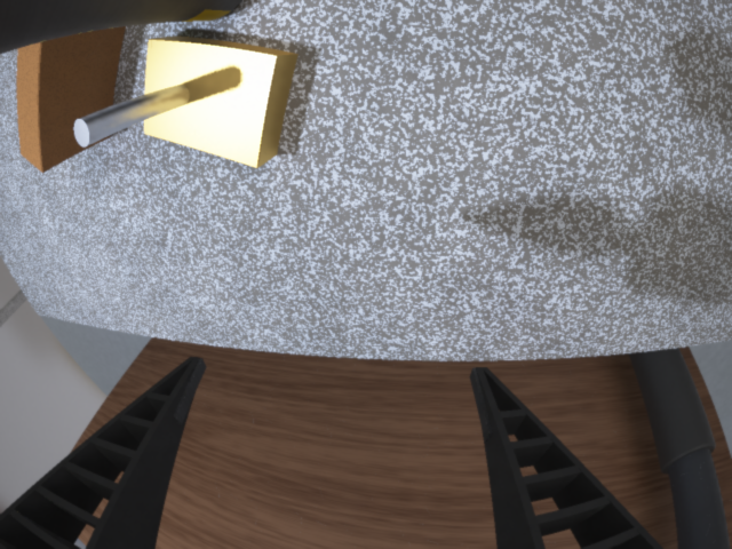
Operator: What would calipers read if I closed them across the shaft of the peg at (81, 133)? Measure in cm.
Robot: 1.2 cm
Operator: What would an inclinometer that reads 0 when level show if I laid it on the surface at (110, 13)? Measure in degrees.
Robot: 90°
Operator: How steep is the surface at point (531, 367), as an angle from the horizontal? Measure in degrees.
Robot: 90°
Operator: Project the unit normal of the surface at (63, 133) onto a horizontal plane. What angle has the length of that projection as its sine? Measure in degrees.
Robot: 90°
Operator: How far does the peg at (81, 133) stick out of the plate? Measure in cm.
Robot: 6.4 cm
